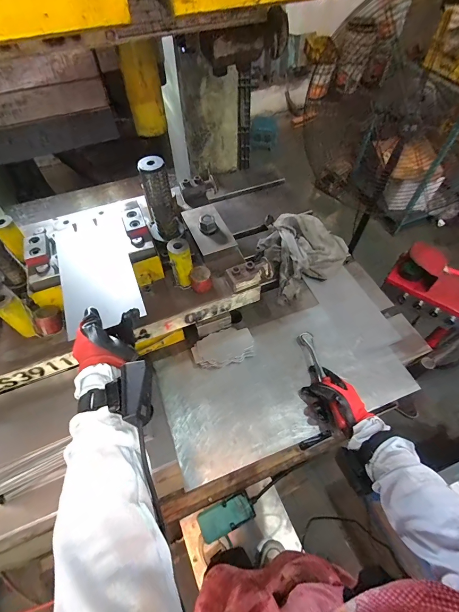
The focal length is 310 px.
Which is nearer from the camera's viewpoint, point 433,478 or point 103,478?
point 103,478

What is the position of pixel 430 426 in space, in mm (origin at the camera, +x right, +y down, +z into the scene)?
(1033, 621, 1568)

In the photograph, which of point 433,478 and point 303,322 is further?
point 303,322

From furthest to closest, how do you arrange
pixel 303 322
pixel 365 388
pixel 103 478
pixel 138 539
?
1. pixel 303 322
2. pixel 365 388
3. pixel 103 478
4. pixel 138 539

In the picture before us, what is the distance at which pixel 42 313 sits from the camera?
0.539 metres

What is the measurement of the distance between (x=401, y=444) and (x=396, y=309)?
0.863 metres

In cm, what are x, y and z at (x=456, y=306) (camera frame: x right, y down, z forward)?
(76.6, 0.3, 103.0)

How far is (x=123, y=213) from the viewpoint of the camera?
609mm

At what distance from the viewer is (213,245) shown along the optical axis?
65.6cm

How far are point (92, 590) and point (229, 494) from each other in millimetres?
1112

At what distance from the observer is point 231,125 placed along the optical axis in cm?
96.4

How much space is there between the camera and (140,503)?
292 millimetres

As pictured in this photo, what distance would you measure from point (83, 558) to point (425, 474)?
1.390 feet

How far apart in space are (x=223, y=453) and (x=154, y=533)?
304 mm

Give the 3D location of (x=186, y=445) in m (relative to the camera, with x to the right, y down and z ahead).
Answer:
(-0.081, 0.263, 0.576)

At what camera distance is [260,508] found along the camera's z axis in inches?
47.81

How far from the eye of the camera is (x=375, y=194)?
2.441m

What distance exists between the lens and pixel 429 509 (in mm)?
377

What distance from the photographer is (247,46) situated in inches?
12.93

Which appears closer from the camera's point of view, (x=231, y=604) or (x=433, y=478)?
(x=433, y=478)

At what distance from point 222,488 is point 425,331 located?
3.263 ft

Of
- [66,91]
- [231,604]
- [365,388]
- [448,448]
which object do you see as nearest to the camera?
[66,91]

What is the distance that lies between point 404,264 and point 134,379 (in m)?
1.054
